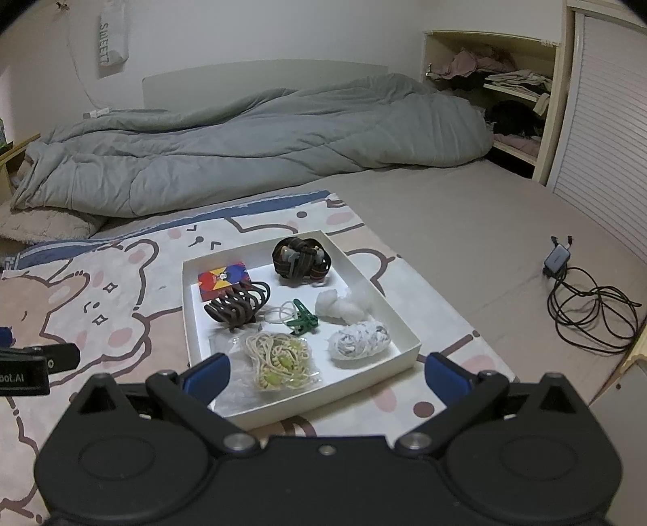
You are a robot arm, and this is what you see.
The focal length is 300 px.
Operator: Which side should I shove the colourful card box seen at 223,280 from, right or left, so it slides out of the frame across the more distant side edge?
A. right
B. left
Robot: B
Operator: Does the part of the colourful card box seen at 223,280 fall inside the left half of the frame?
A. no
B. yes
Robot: B
